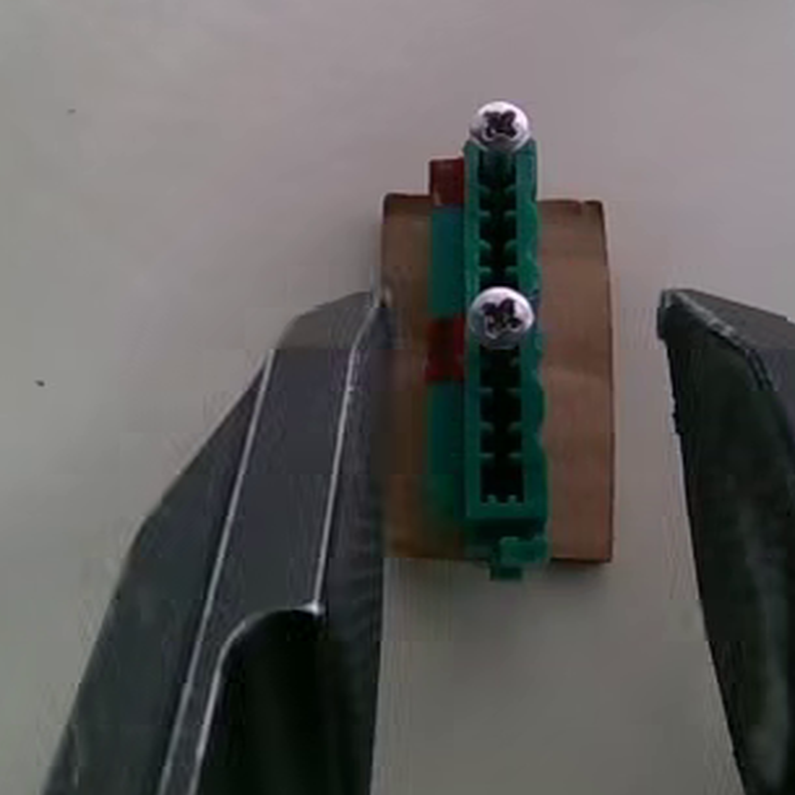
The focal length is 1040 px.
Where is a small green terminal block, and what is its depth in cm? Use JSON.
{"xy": [486, 462], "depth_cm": 9.8}
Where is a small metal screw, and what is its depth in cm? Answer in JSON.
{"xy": [501, 316], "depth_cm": 10.1}
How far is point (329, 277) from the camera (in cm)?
12.4
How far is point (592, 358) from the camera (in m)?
0.11
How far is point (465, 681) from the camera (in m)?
0.10
